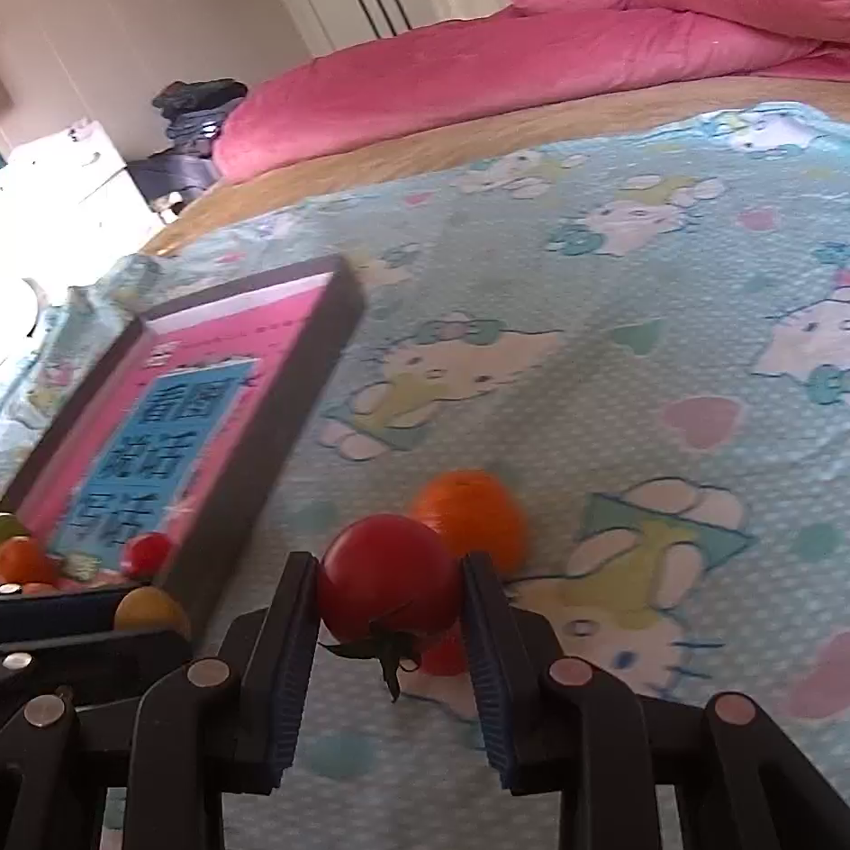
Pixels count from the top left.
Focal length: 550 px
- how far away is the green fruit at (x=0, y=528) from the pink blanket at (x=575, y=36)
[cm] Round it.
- about 79 cm
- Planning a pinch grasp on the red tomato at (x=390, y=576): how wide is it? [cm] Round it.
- about 3 cm
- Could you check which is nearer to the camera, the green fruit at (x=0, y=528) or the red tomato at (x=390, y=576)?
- the red tomato
